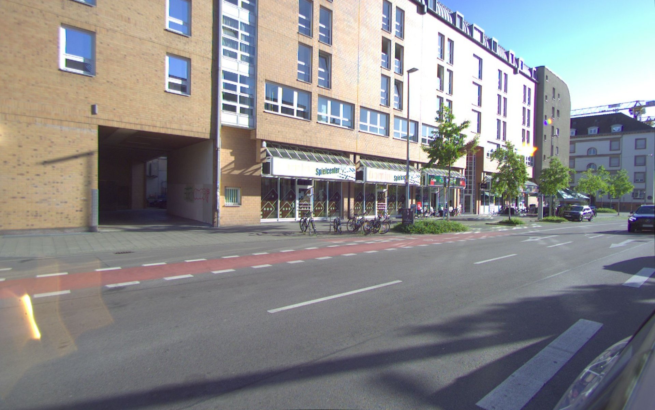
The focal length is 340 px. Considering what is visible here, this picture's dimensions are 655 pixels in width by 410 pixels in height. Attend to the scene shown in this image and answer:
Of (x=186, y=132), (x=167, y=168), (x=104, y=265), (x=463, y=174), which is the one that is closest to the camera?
(x=104, y=265)

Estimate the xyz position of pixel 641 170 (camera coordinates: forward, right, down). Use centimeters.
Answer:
(6600, 6205, -575)

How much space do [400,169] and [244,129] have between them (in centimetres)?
1292

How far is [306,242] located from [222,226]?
6418 millimetres

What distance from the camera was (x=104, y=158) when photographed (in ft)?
92.5

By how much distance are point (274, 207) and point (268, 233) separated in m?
5.41

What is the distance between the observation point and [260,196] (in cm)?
1980

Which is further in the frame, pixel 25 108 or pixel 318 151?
pixel 318 151

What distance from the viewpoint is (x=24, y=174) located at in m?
12.6

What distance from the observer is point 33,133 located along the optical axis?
1274 cm

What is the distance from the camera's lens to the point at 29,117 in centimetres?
1269

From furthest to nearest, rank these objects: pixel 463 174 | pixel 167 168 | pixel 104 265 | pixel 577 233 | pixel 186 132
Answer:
pixel 463 174, pixel 167 168, pixel 577 233, pixel 186 132, pixel 104 265

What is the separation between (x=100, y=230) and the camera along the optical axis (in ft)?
46.7

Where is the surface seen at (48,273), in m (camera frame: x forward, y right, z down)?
(7.05, -5.71, 1.45)

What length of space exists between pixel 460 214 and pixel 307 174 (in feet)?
64.8

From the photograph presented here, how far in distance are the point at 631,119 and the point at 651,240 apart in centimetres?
7512

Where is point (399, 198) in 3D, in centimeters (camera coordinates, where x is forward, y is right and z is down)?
(2875, 646, -20)

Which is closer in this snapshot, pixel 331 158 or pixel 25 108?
pixel 25 108

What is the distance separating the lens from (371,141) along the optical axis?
81.8ft

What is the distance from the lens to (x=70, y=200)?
44.4 ft

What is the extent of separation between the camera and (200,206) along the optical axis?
1877 cm

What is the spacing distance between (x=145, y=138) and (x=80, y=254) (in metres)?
10.2
